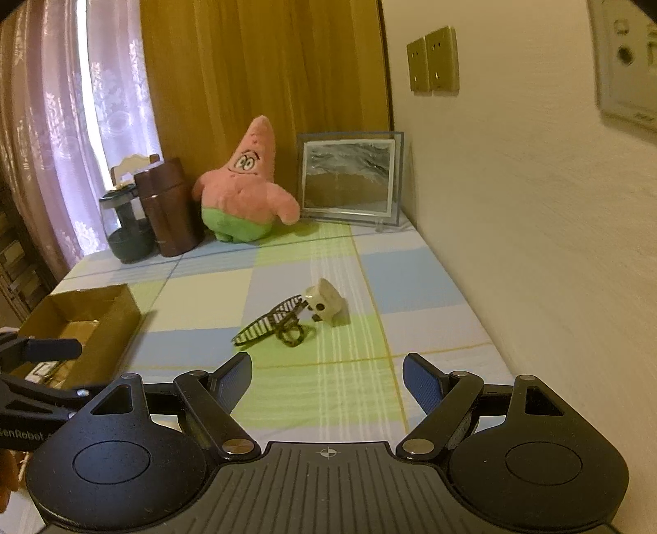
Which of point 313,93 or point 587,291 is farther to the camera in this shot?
point 313,93

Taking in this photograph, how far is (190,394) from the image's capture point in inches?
3.03

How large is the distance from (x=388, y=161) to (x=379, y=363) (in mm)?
363

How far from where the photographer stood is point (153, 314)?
41.9 cm

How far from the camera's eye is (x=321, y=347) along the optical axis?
1.086 feet

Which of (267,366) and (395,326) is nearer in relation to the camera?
(267,366)

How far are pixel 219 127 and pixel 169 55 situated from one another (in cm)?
21.2

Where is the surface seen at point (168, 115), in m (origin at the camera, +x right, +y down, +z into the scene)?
(-0.334, -0.354, 0.519)

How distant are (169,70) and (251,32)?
18.7 cm

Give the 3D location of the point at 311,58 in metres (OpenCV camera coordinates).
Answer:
(-0.030, -0.439, 0.487)

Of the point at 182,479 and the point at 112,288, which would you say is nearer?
the point at 182,479

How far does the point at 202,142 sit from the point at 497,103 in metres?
0.56

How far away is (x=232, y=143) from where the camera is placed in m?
0.57

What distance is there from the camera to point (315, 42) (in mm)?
467

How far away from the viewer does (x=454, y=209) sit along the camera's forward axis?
37.4 centimetres

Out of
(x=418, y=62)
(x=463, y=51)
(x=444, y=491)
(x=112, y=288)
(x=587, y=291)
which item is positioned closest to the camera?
(x=444, y=491)

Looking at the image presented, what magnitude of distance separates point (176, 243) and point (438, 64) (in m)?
0.56

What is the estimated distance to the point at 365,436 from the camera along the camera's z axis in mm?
236

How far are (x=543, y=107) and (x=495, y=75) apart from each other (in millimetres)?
75

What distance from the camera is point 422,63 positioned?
340 mm

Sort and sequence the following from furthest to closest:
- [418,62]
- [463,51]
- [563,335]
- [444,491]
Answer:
[418,62] > [463,51] > [563,335] > [444,491]

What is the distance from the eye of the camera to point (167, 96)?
0.49 m

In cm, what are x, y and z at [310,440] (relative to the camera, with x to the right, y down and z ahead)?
(-1.4, 13.4, 23.9)
